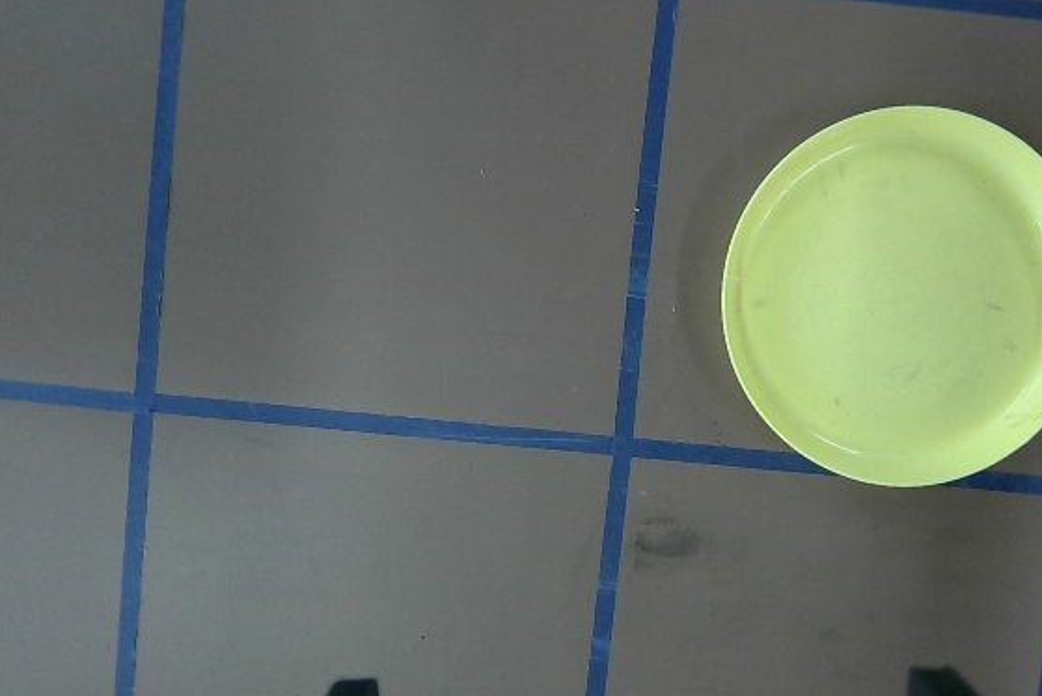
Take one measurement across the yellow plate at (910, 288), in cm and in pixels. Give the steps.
Real size ≈ 18.5 cm
Edges: (908, 107), (908, 484)
Size in the image = 484 - 107 = 377 px
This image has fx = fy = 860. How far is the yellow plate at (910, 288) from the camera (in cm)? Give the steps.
Distance = focal length * real size / size in the image = 860 * 18.5 / 377 = 42.2 cm
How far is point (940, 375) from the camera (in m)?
0.438
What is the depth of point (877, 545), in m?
0.448
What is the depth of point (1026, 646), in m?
0.453
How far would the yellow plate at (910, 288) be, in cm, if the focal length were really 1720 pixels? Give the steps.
Distance = focal length * real size / size in the image = 1720 * 18.5 / 377 = 84.4 cm
